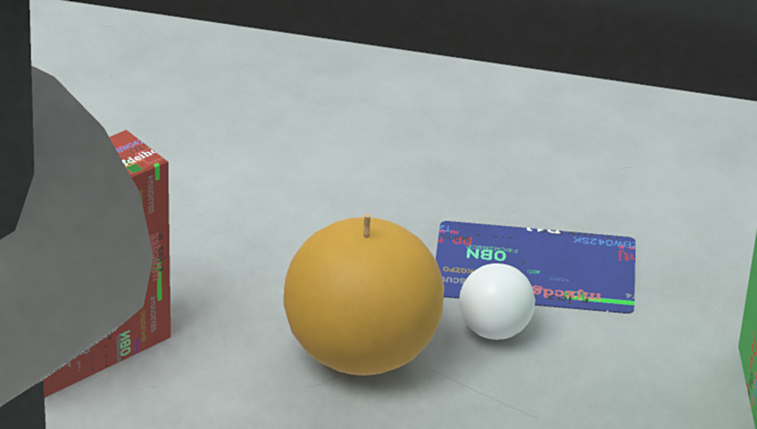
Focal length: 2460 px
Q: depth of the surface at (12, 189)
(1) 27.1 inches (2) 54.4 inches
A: (1) 27.1 inches
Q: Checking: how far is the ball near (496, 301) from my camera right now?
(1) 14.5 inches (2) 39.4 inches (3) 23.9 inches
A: (2) 39.4 inches
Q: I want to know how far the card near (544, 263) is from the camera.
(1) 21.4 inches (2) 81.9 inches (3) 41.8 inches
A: (3) 41.8 inches
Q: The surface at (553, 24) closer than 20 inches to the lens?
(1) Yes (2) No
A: (2) No
